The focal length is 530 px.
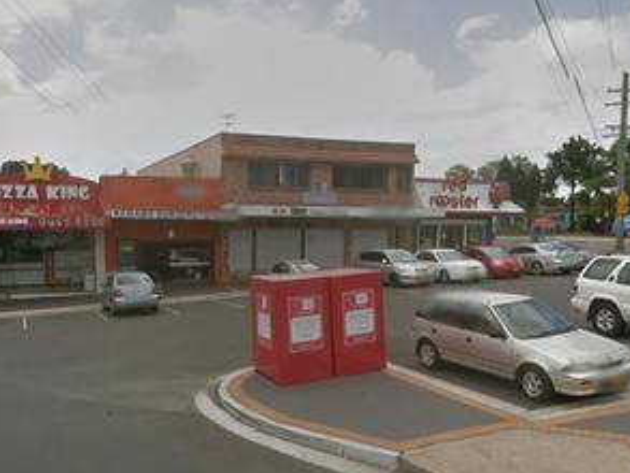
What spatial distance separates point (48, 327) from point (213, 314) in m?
4.51

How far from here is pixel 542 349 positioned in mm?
6722

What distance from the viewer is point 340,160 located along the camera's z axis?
26862 millimetres

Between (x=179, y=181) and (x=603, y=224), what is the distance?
43957 mm

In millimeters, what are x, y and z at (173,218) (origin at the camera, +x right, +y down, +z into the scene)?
(-5873, -749, 24172)

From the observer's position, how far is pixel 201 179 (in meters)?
25.0

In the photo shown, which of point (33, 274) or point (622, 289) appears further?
point (33, 274)

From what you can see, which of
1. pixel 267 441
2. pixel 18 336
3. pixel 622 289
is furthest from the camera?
pixel 18 336

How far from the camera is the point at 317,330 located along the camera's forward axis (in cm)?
834

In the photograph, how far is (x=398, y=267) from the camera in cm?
2183

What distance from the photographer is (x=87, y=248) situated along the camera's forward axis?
25116 millimetres

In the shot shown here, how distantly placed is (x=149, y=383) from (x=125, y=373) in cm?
110

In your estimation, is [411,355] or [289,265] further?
[289,265]

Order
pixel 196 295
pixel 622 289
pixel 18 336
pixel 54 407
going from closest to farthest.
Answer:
pixel 54 407, pixel 622 289, pixel 18 336, pixel 196 295

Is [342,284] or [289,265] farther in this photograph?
[289,265]

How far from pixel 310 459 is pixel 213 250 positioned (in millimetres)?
21427

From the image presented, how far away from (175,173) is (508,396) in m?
28.9

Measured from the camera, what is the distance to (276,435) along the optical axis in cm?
630

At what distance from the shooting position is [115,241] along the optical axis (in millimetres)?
25044

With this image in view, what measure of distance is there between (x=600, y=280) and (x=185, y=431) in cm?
845

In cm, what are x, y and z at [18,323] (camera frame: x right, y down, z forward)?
(-885, 271, 1770)

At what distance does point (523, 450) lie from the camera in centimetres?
496

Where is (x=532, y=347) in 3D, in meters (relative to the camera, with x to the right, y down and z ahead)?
(2.99, 1.51, 6.83)
